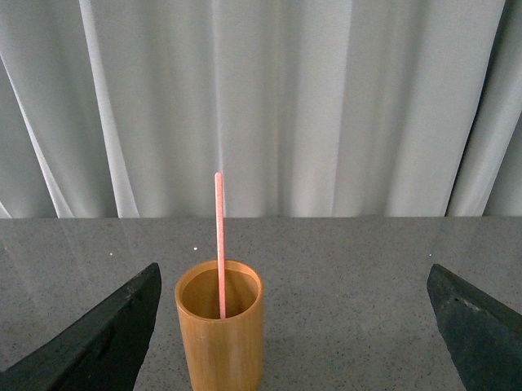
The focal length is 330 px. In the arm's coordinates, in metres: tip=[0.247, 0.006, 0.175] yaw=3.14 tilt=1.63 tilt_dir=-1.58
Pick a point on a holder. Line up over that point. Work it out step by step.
Holder: pixel (221, 334)
Going straight down, the gripper lands: below the picture
Offset right in the picture ≈ -0.045 m
Offset up in the picture ≈ 0.113 m
Picture right, in the arm's axes = (cos(yaw), sin(yaw)) = (cos(3.14), sin(3.14)) = (-1.000, 0.002)
Picture up, in the arm's axes = (-sin(yaw), cos(yaw)) = (-0.002, -1.000)
Move = offset right × picture right + offset up × picture up = -0.045 × (-1.000, 0.002) + 0.113 × (-0.002, -1.000) = (0.045, -0.113) m
Target = tip + move = (0.247, 0.006) + (0.045, -0.113) = (0.292, -0.107) m
Distance to move = √(0.045² + (-0.113)²) = 0.122 m
Lined up to begin with (within 0.02 m)? 0.122 ≥ 0.02, so no
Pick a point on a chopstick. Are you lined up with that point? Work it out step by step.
Chopstick: pixel (218, 245)
Going straight down, the gripper lands: below the picture
Offset right in the picture ≈ -0.052 m
Offset up in the picture ≈ 0.189 m
Picture right, in the arm's axes = (cos(yaw), sin(yaw)) = (cos(3.14), sin(3.14)) = (-1.000, 0.002)
Picture up, in the arm's axes = (-sin(yaw), cos(yaw)) = (-0.002, -1.000)
Move = offset right × picture right + offset up × picture up = -0.052 × (-1.000, 0.002) + 0.189 × (-0.002, -1.000) = (0.052, -0.189) m
Target = tip + move = (0.247, 0.006) + (0.052, -0.189) = (0.299, -0.183) m
Distance to move = √(0.052² + (-0.189)²) = 0.196 m
Lined up (within 0.02 m)? 0.196 ≥ 0.02, so no
